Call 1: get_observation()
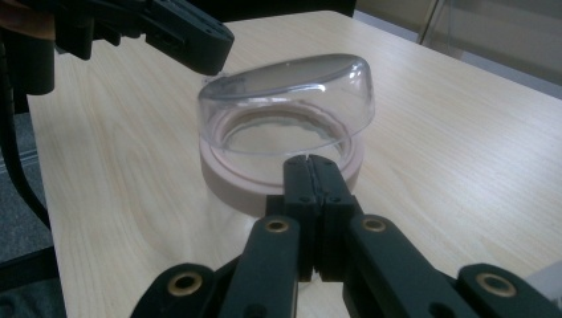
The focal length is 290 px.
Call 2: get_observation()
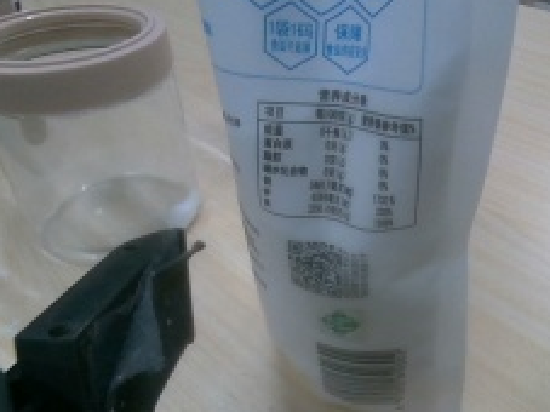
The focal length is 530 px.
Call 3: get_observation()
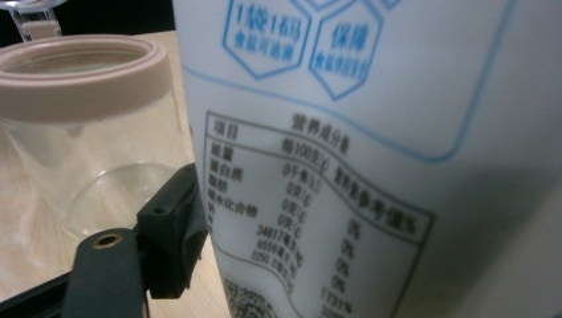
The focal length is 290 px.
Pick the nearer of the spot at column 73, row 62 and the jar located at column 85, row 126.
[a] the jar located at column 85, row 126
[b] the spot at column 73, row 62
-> a
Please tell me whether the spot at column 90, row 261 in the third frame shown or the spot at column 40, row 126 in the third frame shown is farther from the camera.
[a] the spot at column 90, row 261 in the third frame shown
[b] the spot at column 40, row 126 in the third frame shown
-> b
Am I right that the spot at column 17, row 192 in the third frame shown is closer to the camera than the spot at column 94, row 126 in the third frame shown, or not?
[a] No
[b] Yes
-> a
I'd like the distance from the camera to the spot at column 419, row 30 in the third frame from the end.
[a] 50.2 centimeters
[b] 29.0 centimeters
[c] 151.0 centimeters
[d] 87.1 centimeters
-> c
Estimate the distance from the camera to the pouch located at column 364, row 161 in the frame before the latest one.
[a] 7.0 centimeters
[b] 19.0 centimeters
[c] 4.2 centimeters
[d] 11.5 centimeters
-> d
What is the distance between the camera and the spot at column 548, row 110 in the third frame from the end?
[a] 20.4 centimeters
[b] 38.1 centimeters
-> b
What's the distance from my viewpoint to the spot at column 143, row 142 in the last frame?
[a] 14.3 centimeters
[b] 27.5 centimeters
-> a
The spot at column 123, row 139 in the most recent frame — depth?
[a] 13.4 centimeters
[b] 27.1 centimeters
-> a
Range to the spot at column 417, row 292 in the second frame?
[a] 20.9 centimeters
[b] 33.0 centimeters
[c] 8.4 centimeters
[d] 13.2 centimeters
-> d
